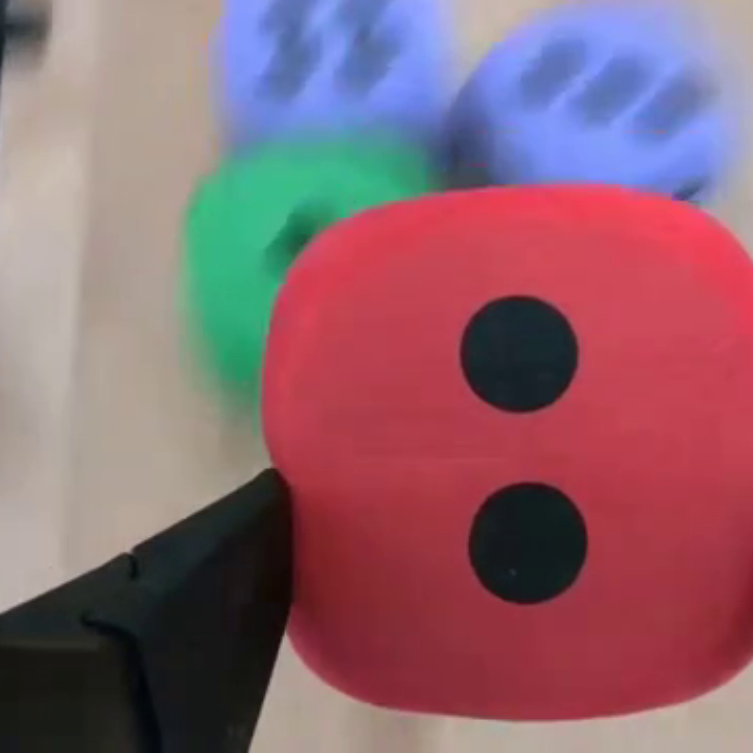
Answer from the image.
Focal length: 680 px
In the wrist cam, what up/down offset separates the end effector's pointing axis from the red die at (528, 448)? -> Up: 1.5cm
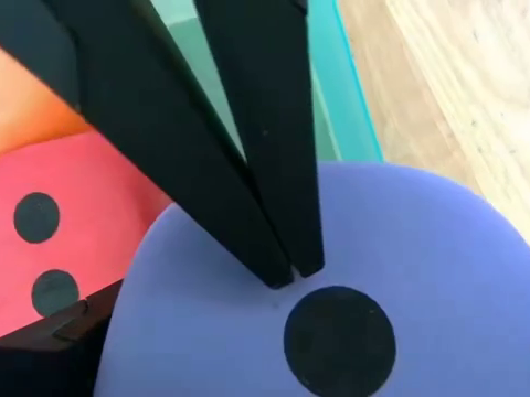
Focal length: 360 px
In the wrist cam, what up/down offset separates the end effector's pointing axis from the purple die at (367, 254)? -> Up: 2.3cm
